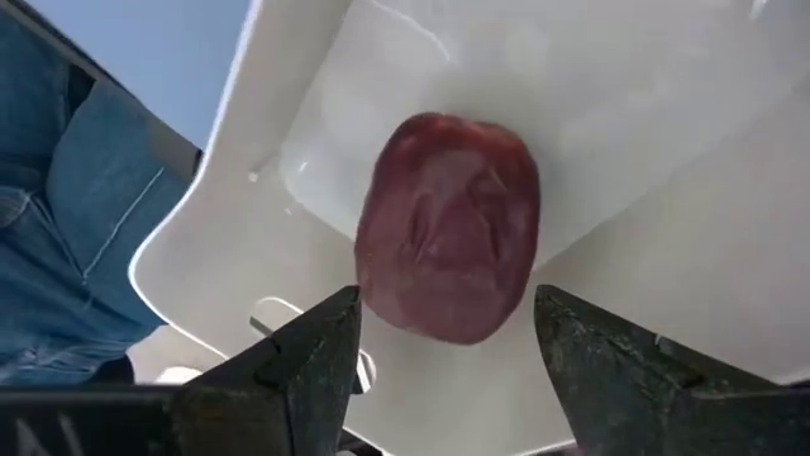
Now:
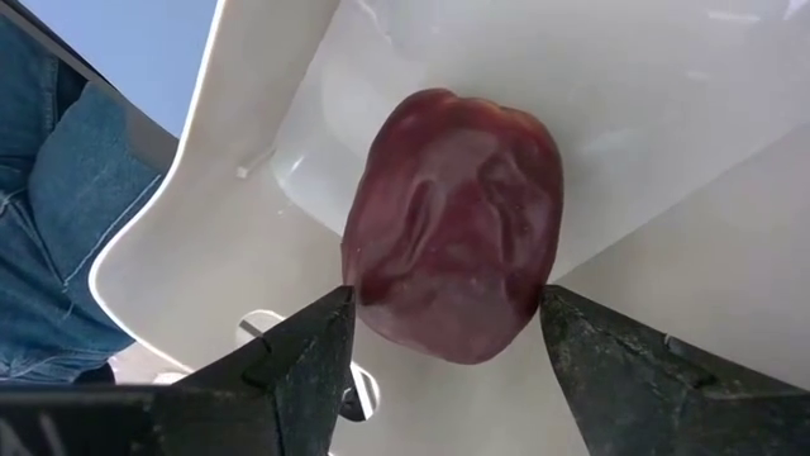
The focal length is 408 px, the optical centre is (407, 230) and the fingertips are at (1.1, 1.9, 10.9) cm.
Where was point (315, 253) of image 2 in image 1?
[320, 248]
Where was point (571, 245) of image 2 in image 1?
[548, 237]
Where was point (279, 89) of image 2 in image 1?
[286, 102]
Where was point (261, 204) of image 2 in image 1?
[270, 203]
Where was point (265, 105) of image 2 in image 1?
[274, 117]
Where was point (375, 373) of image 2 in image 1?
[373, 352]
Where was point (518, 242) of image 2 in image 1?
[503, 242]
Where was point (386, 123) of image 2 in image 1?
[389, 143]
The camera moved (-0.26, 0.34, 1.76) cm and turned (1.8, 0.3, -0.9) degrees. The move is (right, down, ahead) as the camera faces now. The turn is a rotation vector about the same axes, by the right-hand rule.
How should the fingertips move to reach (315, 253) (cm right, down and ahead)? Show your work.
In image 1: (320, 248)
Lens distortion: small
Corrected for the turn = (320, 248) rotated by (-1.8, -0.3, 0.9) degrees = (317, 260)
Parallax in y = 260 - 253 = 7 px, too small to triangulate
Estimated depth ≈ 16.3 cm
Right of the camera = (x - centre x) × depth / focal length = (315 - 407) × 16.3 / 408 = -3.7 cm
Down from the camera = (y - centre y) × depth / focal length = (253 - 230) × 16.3 / 408 = 0.9 cm
Offset = (right, down, depth) - fingertips = (-3.7, 0.9, 16.3) - (1.1, 1.9, 10.9) = (-4.8, -1.0, 5.4) cm
Between the fingers? no
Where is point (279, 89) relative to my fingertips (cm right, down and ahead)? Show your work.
In image 1: (286, 102)
Lens distortion: small
Corrected for the turn = (286, 102) rotated by (-1.8, -0.3, 0.9) degrees = (287, 114)
Parallax in y = 114 - 89 = 25 px
Pixels from centre = 114 - 230 = -116 px
Depth = (focal length × move down - pixels from centre × move ahead) / parallax = (408 × 0.34 - (-116) × 1.76) / 25 = (138.72 - (-204.16)) / 25 = 342.88 / 25 = 13.7 cm
Right of the camera = (x - centre x) × depth / focal length = (279 - 407) × 13.7 / 408 = -4.3 cm
Down from the camera = (y - centre y) × depth / focal length = (89 - 230) × 13.7 / 408 = -4.7 cm
Offset = (right, down, depth) - fingertips = (-4.3, -4.7, 13.7) - (1.1, 1.9, 10.9) = (-5.4, -6.6, 2.8) cm
Between the fingers? no
